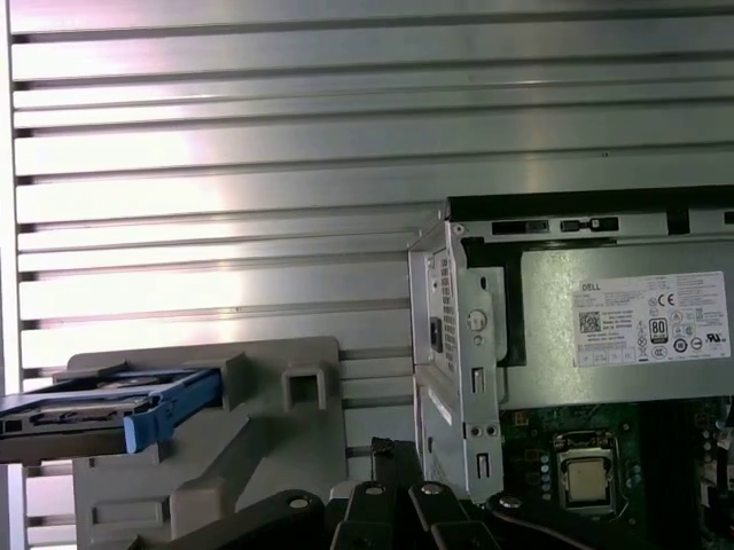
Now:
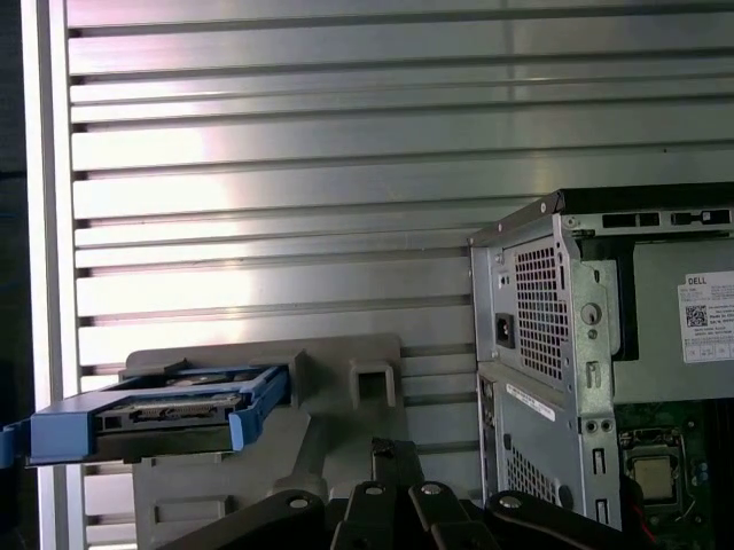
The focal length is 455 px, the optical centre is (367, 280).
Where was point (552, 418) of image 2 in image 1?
[450, 423]
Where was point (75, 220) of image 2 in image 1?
[18, 225]
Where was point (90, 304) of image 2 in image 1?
[33, 307]
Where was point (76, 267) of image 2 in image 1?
[19, 271]
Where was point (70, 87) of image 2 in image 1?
[13, 93]
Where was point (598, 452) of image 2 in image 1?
[482, 456]
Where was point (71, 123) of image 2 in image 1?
[14, 128]
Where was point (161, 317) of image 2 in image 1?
[103, 321]
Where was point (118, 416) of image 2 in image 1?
[19, 420]
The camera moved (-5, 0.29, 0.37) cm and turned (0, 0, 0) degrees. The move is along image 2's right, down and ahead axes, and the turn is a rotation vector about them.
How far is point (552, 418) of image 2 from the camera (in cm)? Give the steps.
In image 1: (450, 423)
Lens distortion: small
Corrected for the turn = (450, 423) rotated by (0, 0, 0) degrees = (450, 423)
Disparity in x = 450 - 552 = -102 px
Pixels from centre = 450 - 367 = 83 px
Depth = (focal length * move right - pixels from centre * move ahead) / disparity = (455 * (-5) - 83 * 0.37) / (-102) = (-2275 - 30.71) / (-102) = -2305.71 / (-102) = 22.6 cm
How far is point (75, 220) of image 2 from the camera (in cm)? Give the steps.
In image 1: (18, 225)
Lens distortion: small
Corrected for the turn = (18, 225) rotated by (0, 0, 0) degrees = (18, 225)
Disparity in x = 18 - 75 = -57 px
Pixels from centre = 18 - 367 = -349 px
Depth = (focal length * move right - pixels from centre * move ahead) / disparity = (455 * (-5) - (-349) * 0.37) / (-57) = (-2275 - (-129.13)) / (-57) = -2145.87 / (-57) = 37.6 cm
